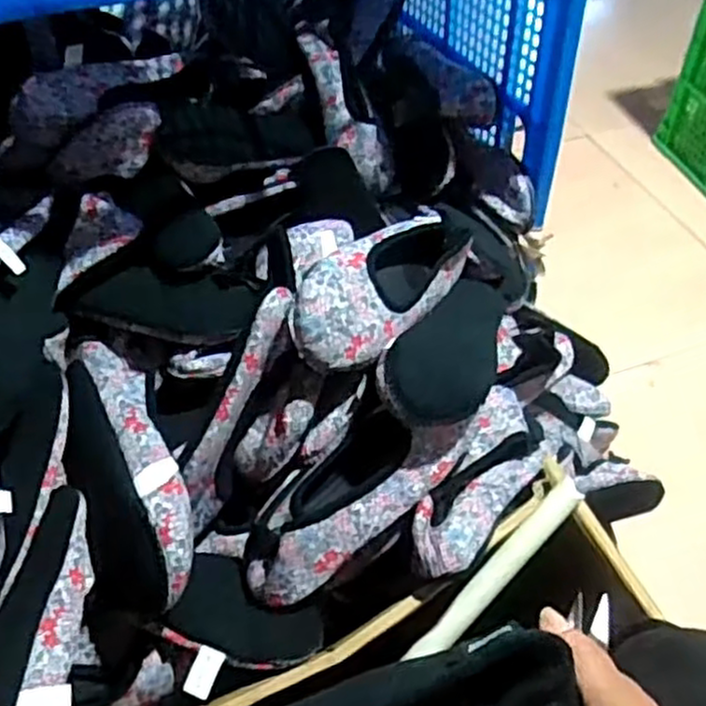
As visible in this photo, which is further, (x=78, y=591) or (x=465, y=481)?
(x=465, y=481)

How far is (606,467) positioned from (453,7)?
0.634 meters

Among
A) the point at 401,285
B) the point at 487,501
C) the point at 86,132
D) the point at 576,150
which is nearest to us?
the point at 487,501

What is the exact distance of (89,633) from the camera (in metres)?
0.645

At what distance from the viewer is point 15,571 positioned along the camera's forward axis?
0.594m

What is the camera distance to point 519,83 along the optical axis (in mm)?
898

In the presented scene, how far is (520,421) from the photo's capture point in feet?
2.310

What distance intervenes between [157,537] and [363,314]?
25.2 cm

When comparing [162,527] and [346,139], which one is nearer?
[162,527]

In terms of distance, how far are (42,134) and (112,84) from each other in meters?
0.100

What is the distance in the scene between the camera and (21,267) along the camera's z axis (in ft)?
2.213

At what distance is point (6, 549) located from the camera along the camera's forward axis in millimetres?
586

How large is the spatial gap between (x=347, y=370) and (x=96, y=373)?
0.238 metres

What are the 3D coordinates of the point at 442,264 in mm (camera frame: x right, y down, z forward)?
(89, -88, 745)

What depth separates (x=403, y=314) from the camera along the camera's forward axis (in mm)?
693

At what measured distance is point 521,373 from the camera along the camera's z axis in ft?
2.605

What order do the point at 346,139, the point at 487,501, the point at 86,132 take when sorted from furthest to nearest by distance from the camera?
the point at 346,139 > the point at 86,132 > the point at 487,501

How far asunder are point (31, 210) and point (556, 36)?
586mm

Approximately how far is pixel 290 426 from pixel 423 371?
0.130 m

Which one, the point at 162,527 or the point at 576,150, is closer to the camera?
the point at 162,527

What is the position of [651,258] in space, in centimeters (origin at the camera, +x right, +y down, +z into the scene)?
(59.9, -19.0, 149.6)

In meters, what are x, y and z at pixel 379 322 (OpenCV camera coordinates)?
(0.024, -0.027, 0.665)

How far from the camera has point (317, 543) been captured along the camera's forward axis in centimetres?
61.2
